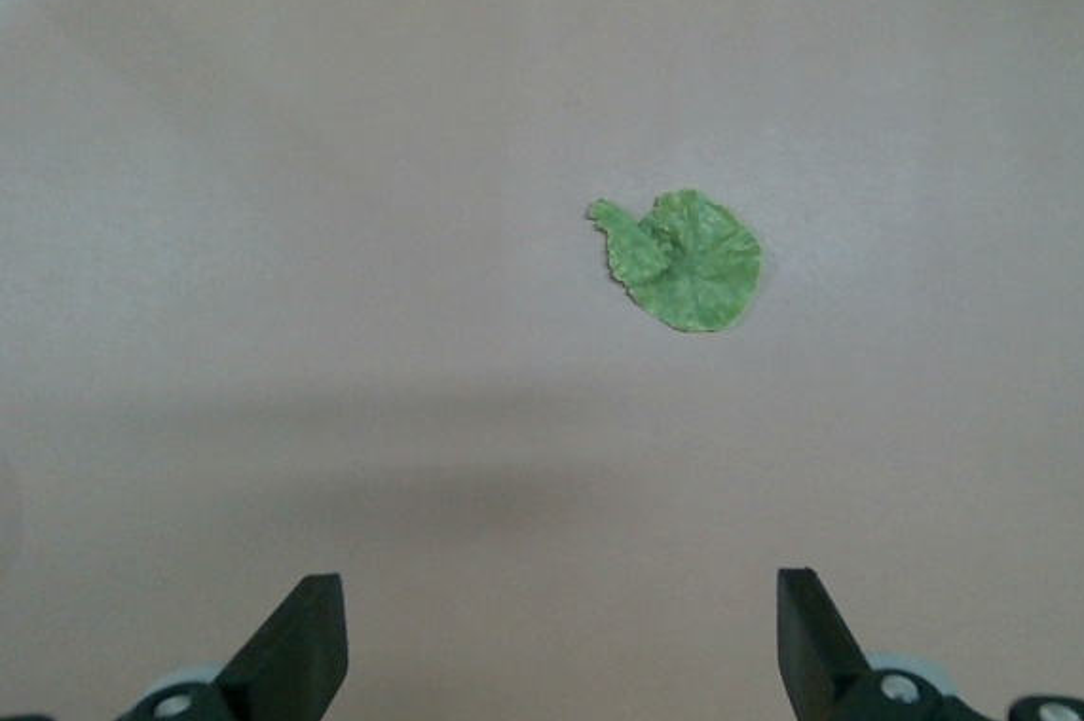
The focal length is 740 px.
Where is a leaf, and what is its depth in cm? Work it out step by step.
Pixel: (682, 258)
Edge pixels: (610, 272), (762, 252)
Span in the image = sqrt((762 - 610)^2 + (272 - 252)^2) = 153 px
Physical span: about 12.2 cm
Depth = focal length * physical span / span in the image = 740 * 12.2 / 153 = 59.0 cm
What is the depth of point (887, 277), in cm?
59.4
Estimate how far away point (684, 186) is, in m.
0.593
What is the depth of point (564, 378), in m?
0.597
